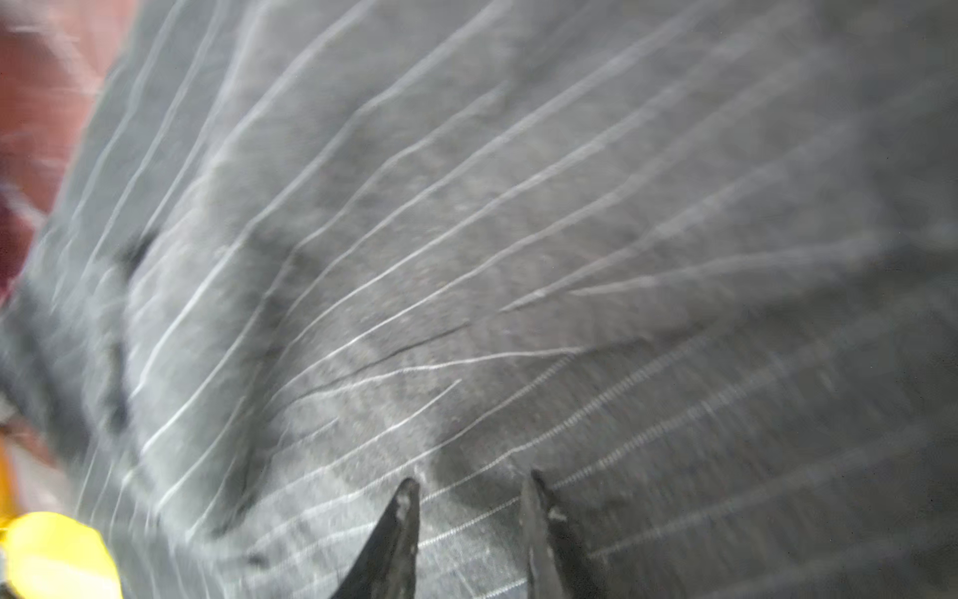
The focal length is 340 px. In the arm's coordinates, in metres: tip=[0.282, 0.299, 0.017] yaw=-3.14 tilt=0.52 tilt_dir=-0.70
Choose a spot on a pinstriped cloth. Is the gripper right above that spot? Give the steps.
Pinstriped cloth: at (457, 244)
Where the gripper would land: (468, 484)
Gap right in the image ≈ -0.004 m
Gap up in the image ≈ 0.064 m
Image right, in the arm's axes = (cos(yaw), sin(yaw)) = (cos(-3.14), sin(-3.14)) = (-1.000, -0.002)
Image up, in the arm's axes = (-sin(yaw), cos(yaw)) = (0.002, -1.000)
Move = gap right × image right + gap up × image up = -0.004 × (-1.000, -0.002) + 0.064 × (0.002, -1.000) = (0.004, -0.064) m
Goal = tip + move = (0.282, 0.299) + (0.004, -0.064) = (0.286, 0.235) m
Distance to move = √(0.004² + (-0.064)²) = 0.064 m
Lined up (within 0.02 m)? 0.064 ≥ 0.02, so no
